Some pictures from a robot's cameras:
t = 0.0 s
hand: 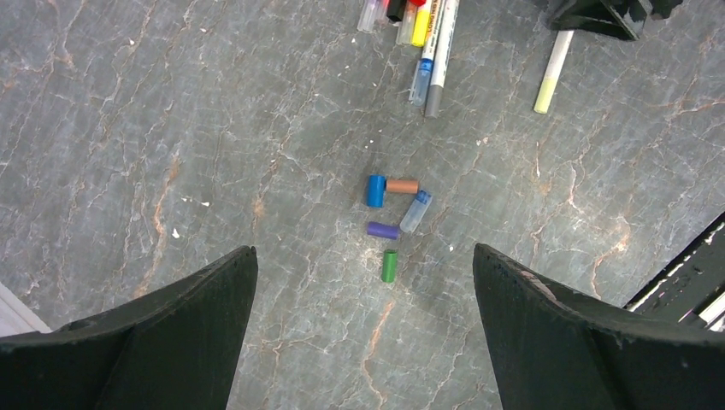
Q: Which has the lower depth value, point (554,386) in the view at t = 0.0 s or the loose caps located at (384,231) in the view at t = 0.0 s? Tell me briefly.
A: Point (554,386) in the view at t = 0.0 s, I think.
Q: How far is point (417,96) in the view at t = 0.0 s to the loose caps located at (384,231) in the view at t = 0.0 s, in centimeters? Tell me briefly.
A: About 13.5 centimetres.
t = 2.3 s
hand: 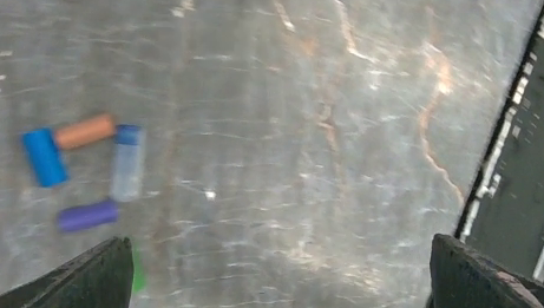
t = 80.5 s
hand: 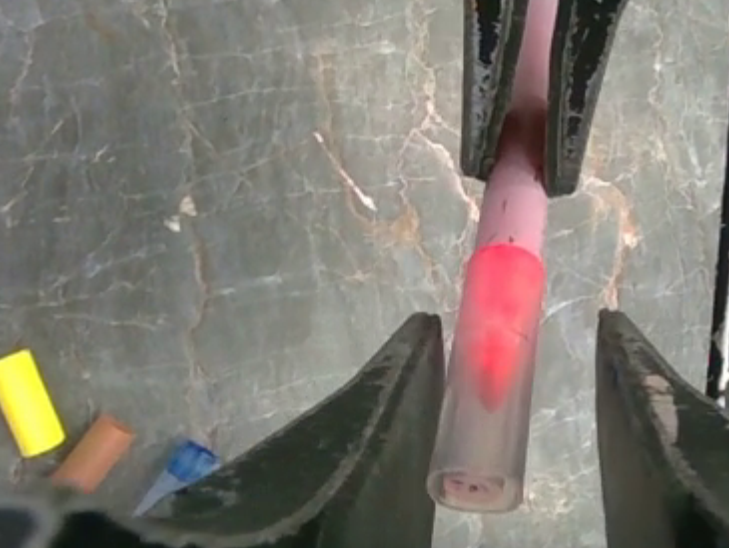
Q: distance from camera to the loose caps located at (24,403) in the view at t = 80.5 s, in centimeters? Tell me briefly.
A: Around 28.0 centimetres.
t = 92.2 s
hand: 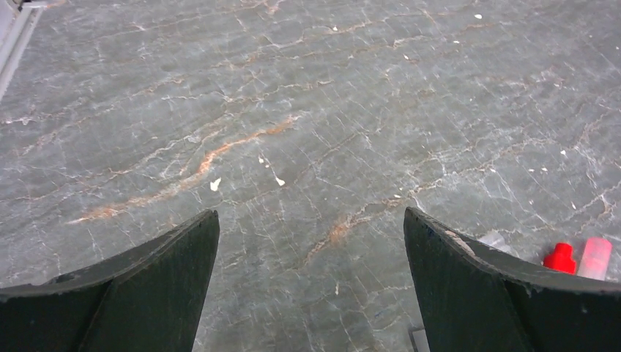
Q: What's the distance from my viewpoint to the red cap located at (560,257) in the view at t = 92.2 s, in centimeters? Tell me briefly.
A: Roughly 19.6 centimetres from the viewpoint.
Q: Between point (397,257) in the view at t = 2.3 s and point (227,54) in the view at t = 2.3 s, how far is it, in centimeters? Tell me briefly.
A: They're about 16.8 centimetres apart.
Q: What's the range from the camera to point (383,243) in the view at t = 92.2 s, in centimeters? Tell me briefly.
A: The depth is 21.1 centimetres.
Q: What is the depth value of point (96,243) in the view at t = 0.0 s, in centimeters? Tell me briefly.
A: I'd estimate 40.0 centimetres.
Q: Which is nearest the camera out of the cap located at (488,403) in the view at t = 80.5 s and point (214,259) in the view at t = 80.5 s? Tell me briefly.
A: The nearer one is the cap located at (488,403) in the view at t = 80.5 s.
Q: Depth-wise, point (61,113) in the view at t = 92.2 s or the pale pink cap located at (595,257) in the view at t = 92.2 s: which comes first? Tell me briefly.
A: Closer: the pale pink cap located at (595,257) in the view at t = 92.2 s
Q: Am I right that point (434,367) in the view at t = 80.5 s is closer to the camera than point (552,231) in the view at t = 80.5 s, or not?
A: Yes.
